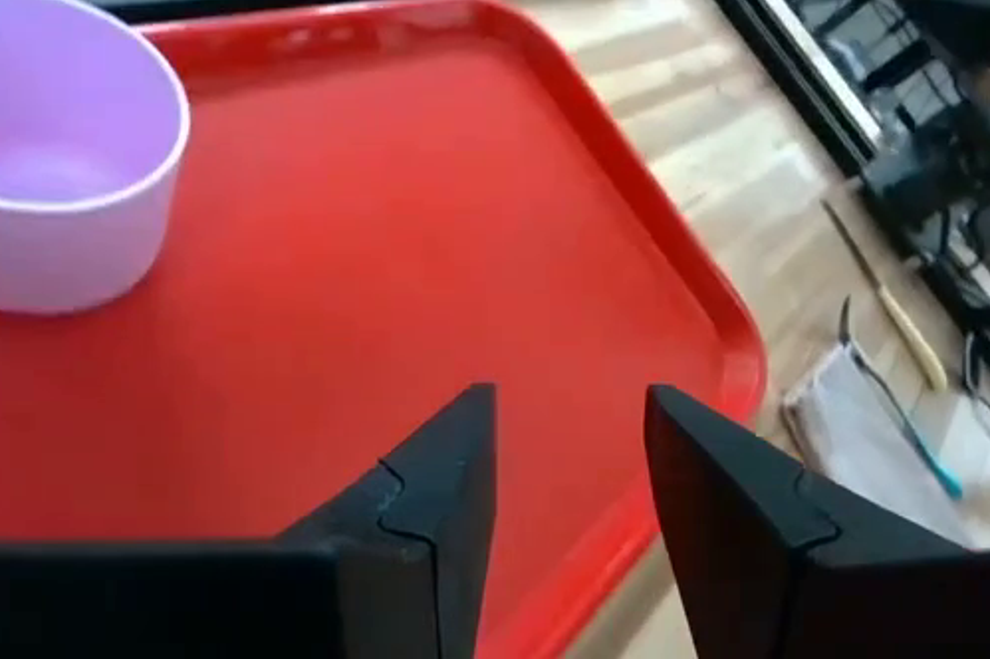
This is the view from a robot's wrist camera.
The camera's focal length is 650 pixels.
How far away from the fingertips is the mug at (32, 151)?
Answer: around 26.5 cm
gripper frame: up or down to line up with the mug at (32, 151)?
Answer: up
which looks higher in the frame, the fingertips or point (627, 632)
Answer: the fingertips
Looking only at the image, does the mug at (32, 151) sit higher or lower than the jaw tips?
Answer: higher
